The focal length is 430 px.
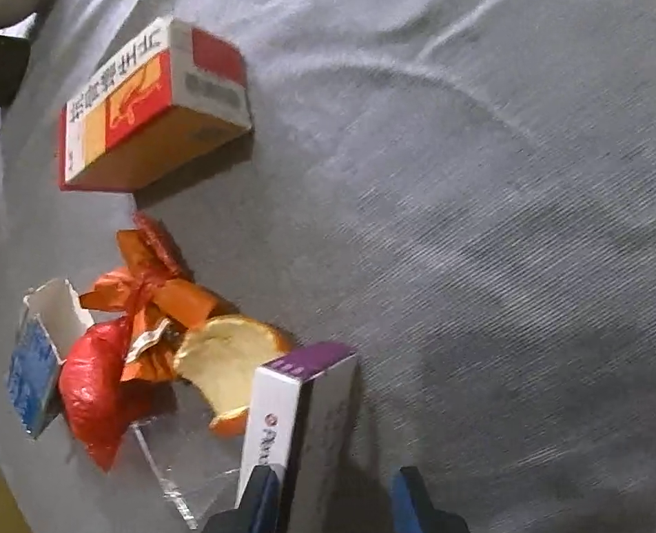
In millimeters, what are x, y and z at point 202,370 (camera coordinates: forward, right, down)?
(158, -50, 39)

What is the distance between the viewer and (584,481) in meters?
0.113

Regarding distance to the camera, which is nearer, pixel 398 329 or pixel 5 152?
pixel 398 329

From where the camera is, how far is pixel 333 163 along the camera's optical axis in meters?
0.158

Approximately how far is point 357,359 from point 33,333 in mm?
190

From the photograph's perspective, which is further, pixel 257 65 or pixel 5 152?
pixel 5 152

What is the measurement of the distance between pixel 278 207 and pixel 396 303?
0.200ft

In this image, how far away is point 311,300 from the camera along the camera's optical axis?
0.162 metres

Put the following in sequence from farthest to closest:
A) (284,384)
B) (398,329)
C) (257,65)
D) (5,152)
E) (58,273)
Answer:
(5,152), (58,273), (257,65), (398,329), (284,384)

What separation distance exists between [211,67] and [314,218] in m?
0.076

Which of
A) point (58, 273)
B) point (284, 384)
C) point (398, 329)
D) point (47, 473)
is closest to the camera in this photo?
point (284, 384)

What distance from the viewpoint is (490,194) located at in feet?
0.432

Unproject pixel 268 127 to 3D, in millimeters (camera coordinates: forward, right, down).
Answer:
(171, -24, -59)

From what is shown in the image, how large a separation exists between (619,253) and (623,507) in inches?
3.48

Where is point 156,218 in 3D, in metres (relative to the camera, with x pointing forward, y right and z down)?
(0.201, -0.085, -0.027)

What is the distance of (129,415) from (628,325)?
206mm

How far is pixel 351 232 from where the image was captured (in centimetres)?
15.4

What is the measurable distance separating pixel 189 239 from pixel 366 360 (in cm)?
10.0

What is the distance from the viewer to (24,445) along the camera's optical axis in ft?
1.008

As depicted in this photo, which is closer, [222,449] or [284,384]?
[284,384]

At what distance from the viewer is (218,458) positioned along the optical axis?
0.186 meters

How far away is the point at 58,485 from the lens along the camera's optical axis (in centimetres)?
27.8

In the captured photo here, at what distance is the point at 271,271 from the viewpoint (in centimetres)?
17.0
